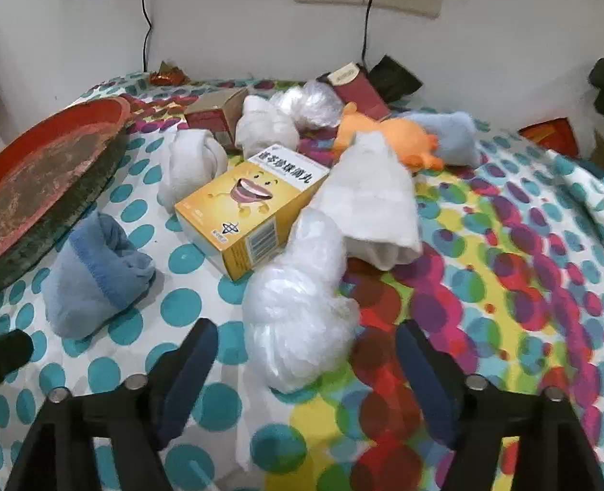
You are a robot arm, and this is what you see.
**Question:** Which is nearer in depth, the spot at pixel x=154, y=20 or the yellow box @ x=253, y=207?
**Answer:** The yellow box @ x=253, y=207

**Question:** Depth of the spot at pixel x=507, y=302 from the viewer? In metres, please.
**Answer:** 0.15 metres

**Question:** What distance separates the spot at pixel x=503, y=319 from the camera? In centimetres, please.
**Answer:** 14 centimetres

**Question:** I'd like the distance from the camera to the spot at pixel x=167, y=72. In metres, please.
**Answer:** 0.39 metres

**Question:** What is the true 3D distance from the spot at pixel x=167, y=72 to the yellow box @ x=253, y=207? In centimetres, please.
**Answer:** 40 centimetres

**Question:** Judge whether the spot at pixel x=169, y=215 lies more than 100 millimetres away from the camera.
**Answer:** Yep

